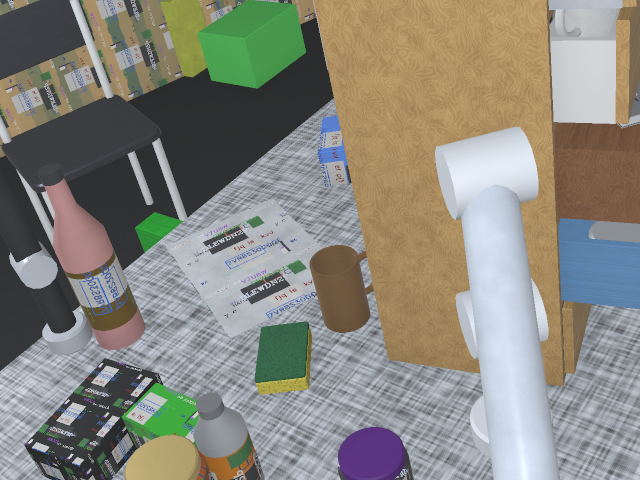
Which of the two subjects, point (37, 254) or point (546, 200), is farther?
point (37, 254)

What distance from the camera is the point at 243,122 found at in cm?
371.0

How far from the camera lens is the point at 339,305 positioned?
1.22 meters

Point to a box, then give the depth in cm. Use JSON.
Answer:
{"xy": [92, 425], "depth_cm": 110.6}

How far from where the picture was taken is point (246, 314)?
1322 millimetres

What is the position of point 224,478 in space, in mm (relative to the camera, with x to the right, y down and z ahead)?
(-111, 277, 1014)

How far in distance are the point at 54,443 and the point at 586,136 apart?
76.2cm

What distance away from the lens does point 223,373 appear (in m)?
1.23

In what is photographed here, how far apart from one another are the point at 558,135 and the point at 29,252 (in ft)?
2.42

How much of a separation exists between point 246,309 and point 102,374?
0.816ft

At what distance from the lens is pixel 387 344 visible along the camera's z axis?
116.8cm

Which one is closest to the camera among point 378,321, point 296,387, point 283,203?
point 296,387

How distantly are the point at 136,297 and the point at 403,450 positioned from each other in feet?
2.10

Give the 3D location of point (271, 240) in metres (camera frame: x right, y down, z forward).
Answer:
(-0.081, 0.001, 1.464)

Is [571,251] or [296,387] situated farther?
[296,387]

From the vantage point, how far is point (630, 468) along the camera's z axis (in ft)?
3.20

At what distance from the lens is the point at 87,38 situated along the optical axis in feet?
9.58

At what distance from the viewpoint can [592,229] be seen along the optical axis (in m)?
1.06
